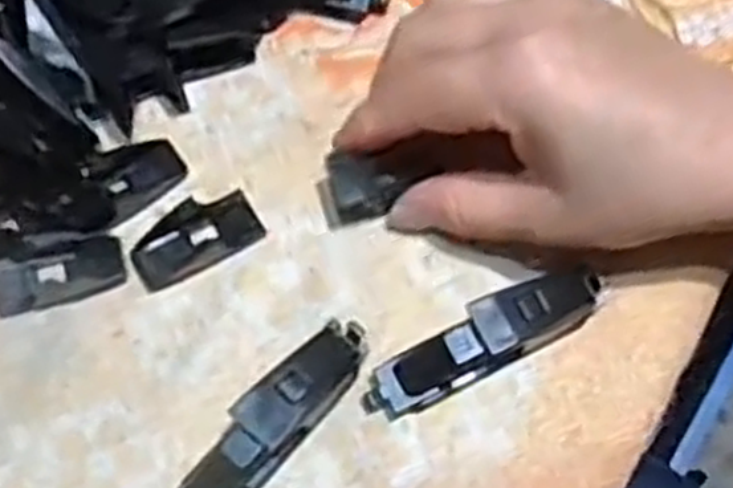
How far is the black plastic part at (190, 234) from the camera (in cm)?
33.3
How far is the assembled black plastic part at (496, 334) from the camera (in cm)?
32.1
